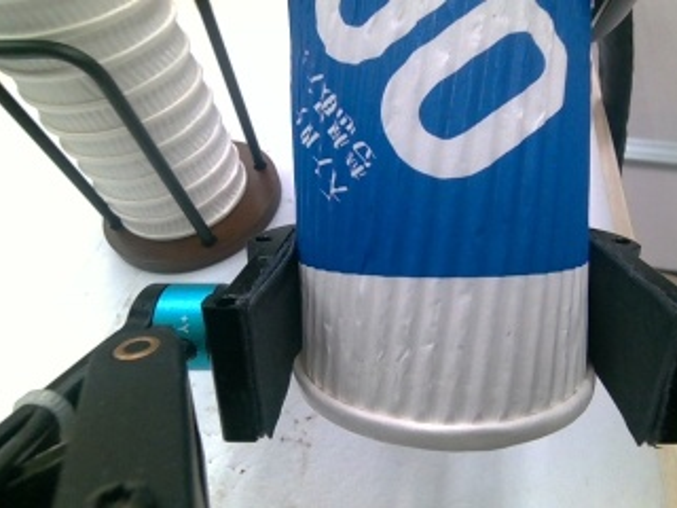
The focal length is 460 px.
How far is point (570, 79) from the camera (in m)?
0.072
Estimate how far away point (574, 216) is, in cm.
7.8
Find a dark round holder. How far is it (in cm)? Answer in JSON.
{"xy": [159, 257], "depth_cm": 25.6}
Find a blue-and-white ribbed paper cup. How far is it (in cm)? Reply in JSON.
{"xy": [441, 85], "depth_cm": 7.0}
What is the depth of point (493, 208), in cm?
7.3
